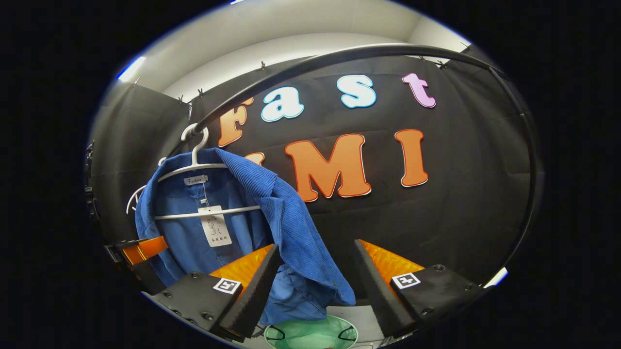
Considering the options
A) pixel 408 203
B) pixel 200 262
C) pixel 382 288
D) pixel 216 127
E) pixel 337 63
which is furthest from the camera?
pixel 216 127

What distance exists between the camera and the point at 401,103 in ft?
2.02

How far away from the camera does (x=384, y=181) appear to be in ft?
2.14

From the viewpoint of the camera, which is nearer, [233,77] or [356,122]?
[356,122]

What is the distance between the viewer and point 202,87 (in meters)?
0.81

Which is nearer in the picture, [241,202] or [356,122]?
[241,202]

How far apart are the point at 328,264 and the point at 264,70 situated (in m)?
1.14

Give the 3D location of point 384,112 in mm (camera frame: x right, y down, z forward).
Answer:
(350, -360, 631)

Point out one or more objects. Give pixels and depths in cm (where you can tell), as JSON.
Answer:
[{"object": "jacket", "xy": [233, 227], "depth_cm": 25.3}, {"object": "hamper", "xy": [310, 331]}]

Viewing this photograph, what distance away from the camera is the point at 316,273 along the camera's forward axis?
8.90 inches

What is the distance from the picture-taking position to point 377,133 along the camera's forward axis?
25.33 inches

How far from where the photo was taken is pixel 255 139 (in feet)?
2.40

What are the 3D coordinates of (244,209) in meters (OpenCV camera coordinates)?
(-0.121, 0.064, 0.256)

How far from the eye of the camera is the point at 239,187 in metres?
0.26

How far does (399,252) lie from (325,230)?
454 millimetres

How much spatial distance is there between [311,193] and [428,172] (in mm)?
594

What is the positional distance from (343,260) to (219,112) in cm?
86.5

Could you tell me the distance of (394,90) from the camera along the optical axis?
2.025ft
